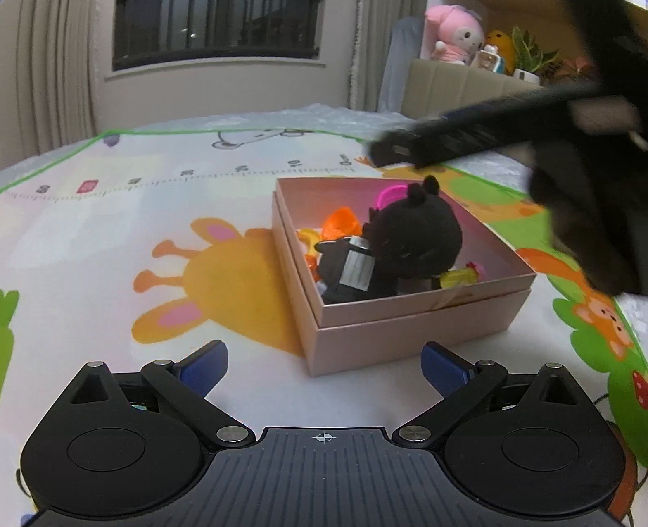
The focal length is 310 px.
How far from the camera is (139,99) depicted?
55.33 inches

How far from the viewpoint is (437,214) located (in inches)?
9.09

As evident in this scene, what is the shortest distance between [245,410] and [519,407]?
0.163 m

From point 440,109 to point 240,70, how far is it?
4.114ft

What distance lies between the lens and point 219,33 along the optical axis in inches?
58.53

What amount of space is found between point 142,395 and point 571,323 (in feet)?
1.265

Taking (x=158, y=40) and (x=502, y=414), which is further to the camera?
(x=158, y=40)

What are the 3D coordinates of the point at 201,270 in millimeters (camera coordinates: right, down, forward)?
(-117, 6, 279)

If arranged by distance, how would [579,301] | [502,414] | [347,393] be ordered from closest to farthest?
[502,414] → [347,393] → [579,301]

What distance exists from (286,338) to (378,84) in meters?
2.234

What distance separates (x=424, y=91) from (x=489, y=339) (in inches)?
55.49

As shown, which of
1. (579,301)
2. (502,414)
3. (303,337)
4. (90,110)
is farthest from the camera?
(90,110)

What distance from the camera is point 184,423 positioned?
6.3 centimetres

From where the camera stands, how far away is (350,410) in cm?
18.6

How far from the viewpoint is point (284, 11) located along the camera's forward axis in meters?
1.579

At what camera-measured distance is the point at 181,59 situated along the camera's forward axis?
144.2 centimetres

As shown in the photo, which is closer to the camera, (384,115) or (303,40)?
(384,115)

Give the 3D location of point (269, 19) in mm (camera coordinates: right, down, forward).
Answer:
(-367, -1637, 1570)

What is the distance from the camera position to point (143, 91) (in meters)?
1.394

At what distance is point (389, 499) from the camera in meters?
0.041

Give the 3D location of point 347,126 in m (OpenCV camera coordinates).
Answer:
(0.074, -0.440, 0.923)

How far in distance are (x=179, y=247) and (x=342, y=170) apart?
1.144 feet

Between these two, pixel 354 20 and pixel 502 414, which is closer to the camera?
pixel 502 414
